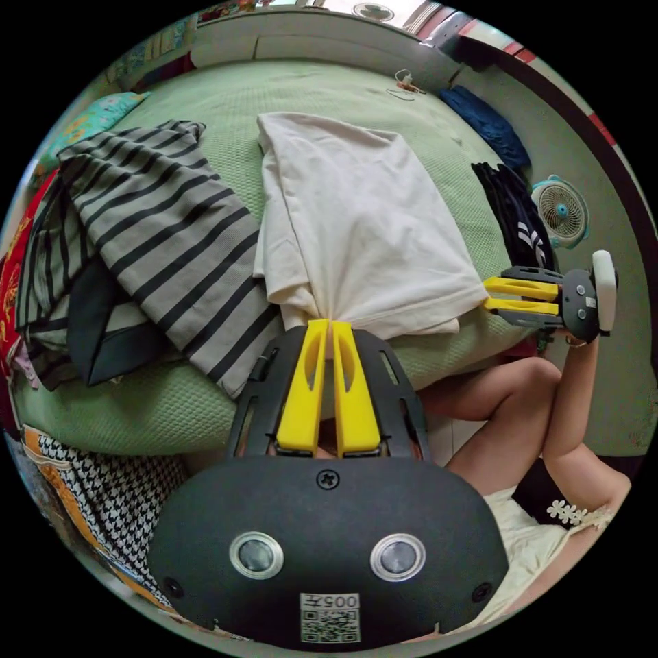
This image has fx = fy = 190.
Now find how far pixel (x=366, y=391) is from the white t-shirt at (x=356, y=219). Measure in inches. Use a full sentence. Measured point to point, the white t-shirt at (x=356, y=219) and pixel (x=366, y=391) are 7.4 inches apart.
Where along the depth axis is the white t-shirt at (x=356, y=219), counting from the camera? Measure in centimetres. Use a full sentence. The range from the camera to the white t-shirt at (x=356, y=219) is 19.1 centimetres.
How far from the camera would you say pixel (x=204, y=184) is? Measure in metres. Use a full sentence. Pixel (x=204, y=184) is at a depth of 0.144 metres.
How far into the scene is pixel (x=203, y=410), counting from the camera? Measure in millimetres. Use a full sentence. Pixel (x=203, y=410) is at a depth of 168 millimetres.
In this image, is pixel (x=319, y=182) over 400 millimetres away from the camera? No
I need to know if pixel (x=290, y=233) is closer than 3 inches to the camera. No
